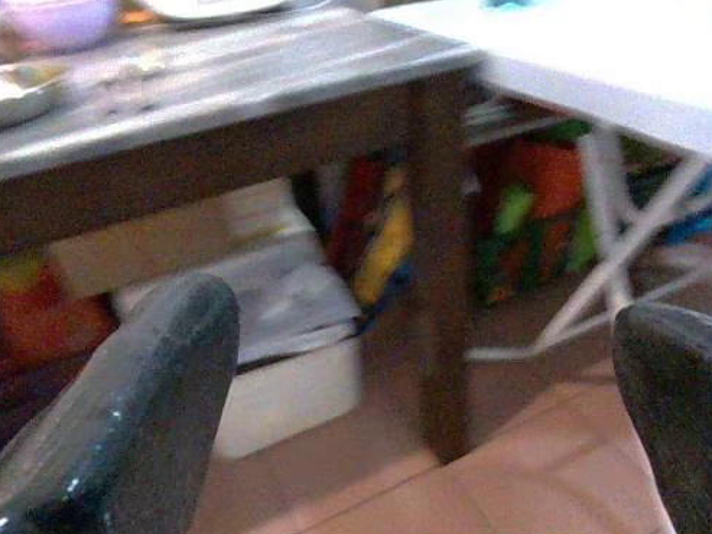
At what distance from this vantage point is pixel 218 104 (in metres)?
0.550

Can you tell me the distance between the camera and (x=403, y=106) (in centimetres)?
62.2

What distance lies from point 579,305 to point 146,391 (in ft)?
2.844

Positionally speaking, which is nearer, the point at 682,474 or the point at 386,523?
the point at 682,474

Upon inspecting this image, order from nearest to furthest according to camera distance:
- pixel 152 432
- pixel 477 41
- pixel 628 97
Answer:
pixel 152 432 → pixel 628 97 → pixel 477 41

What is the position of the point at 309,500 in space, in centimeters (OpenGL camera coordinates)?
(-7.7, -39.6, -99.2)

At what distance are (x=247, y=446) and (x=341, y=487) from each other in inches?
7.23

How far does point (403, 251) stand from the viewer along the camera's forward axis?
1022 millimetres

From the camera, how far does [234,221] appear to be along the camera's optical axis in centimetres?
106.6

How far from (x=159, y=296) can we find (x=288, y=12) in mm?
942

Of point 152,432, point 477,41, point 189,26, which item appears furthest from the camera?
point 189,26

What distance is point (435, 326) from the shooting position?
0.819 m

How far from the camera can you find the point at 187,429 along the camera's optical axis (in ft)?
0.255

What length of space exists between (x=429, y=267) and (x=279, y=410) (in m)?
0.428

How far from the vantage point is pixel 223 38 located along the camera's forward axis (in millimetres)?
821

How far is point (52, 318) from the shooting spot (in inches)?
40.40

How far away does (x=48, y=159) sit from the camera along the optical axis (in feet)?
1.645

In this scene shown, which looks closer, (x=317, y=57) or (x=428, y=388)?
(x=317, y=57)

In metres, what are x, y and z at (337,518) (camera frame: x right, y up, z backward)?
(-0.030, -0.414, -0.955)

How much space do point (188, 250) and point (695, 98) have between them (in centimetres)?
82.4

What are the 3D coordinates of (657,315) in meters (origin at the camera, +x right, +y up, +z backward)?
(0.048, -0.008, -0.090)

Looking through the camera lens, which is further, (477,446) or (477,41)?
(477,446)

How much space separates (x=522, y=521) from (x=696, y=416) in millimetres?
941
